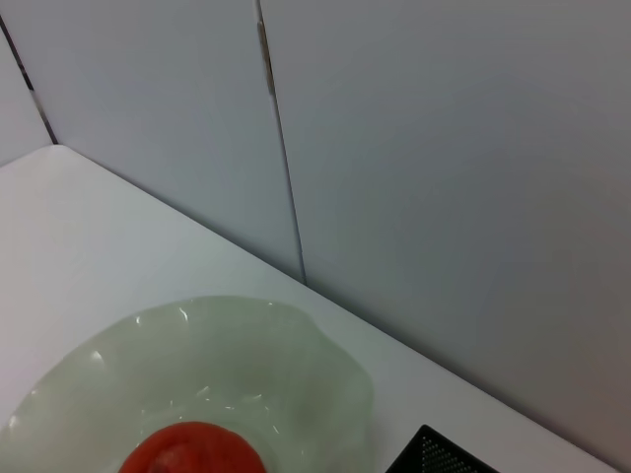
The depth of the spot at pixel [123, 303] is 49.1 centimeters.
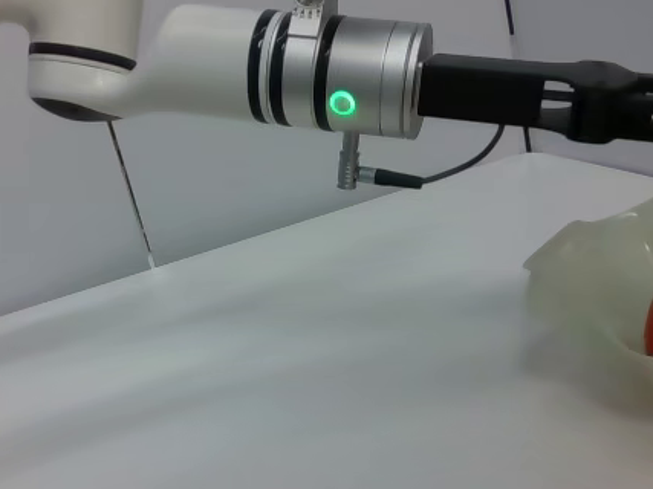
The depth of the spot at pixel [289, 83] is 46.2 centimeters.
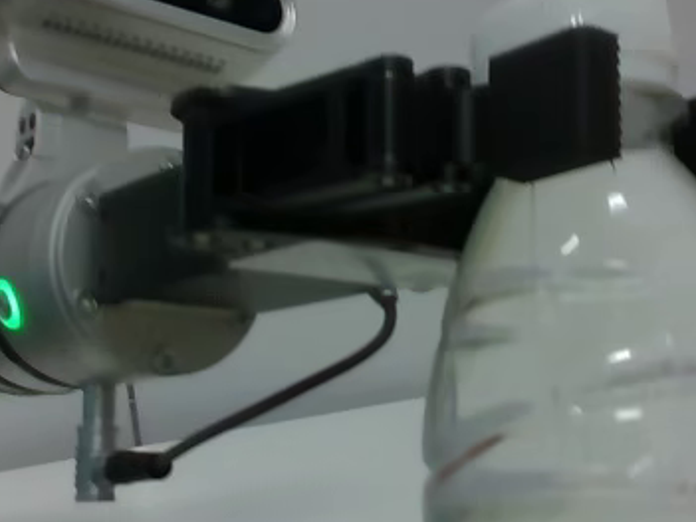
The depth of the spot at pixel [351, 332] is 79.2 centimeters.
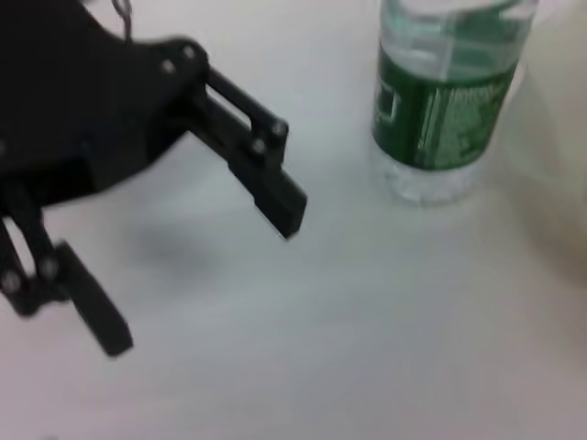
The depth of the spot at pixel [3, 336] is 25.4 centimeters.
